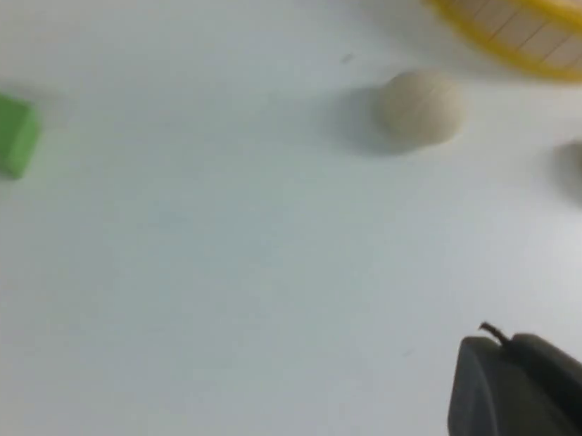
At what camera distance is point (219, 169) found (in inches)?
15.09

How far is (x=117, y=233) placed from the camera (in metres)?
0.357

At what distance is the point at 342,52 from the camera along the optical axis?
434 millimetres

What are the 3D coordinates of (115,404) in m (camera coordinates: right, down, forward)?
(-0.093, 0.099, 0.331)

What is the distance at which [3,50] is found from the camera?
0.373 metres

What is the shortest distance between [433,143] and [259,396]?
0.635ft

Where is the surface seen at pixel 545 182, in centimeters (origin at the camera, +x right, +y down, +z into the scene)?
(16.9, -2.4, 43.7)

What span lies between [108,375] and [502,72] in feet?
1.099

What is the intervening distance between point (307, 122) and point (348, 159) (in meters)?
0.035

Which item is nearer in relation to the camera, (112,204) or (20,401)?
(20,401)

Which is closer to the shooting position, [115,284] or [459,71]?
[115,284]

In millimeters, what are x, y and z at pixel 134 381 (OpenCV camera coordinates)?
(-84, 88, 336)

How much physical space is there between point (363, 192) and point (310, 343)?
0.102 m

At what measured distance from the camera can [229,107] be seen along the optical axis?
1.307ft

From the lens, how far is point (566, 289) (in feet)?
1.355

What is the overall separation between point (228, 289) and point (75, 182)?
0.107 meters

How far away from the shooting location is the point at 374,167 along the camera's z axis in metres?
0.409

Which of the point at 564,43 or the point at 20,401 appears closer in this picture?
the point at 20,401

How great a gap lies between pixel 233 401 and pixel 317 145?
0.542 ft

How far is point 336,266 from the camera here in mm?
381

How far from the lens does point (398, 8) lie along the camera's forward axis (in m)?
0.459

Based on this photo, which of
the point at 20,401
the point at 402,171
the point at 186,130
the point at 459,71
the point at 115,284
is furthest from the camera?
the point at 459,71

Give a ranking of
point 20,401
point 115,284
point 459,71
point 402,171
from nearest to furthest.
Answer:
point 20,401
point 115,284
point 402,171
point 459,71
